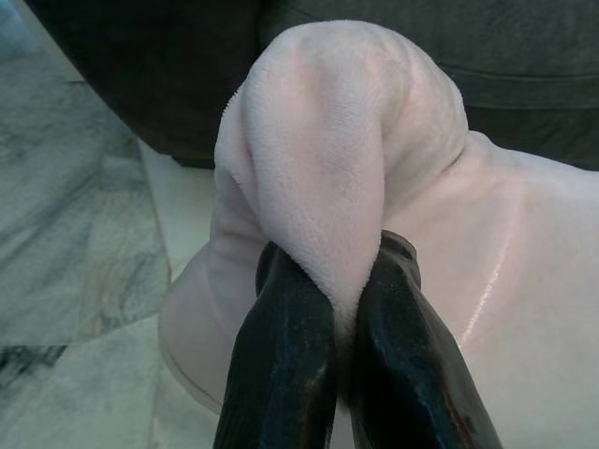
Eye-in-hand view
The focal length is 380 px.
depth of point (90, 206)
About 73.8 centimetres.

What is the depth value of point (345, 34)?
About 8.0 centimetres.

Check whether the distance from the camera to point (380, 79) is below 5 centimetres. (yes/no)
No.

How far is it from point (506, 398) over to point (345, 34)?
About 9.7 centimetres.

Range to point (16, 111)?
About 82.0 centimetres.

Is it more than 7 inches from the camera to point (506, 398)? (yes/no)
No.

